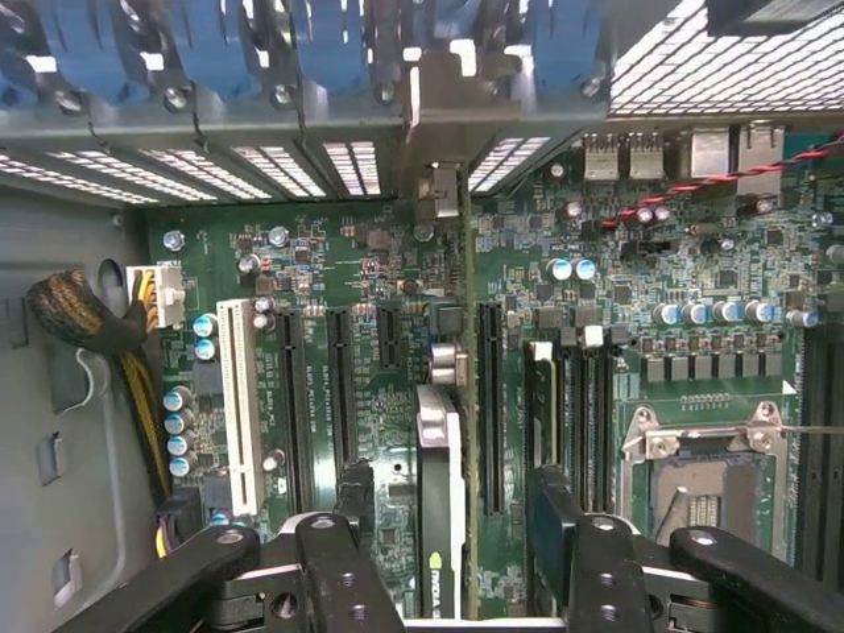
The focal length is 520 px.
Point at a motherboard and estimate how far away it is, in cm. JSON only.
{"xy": [628, 330], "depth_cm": 20.7}
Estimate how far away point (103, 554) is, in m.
0.179
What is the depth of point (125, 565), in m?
0.192
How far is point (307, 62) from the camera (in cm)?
9.0
